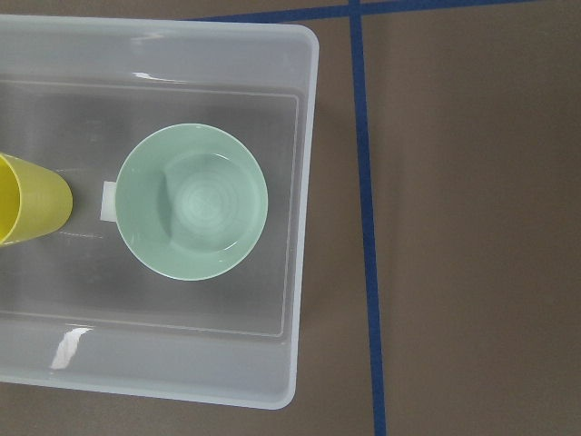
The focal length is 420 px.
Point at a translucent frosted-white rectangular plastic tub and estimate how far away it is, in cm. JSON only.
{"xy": [283, 227], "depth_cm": 36.5}
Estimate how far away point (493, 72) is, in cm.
35.2
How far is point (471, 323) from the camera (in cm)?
35.5
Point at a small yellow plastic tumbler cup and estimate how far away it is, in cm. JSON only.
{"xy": [27, 208], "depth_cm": 30.9}
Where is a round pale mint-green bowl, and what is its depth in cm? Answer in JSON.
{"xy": [192, 203], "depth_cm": 36.8}
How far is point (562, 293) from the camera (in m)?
0.35
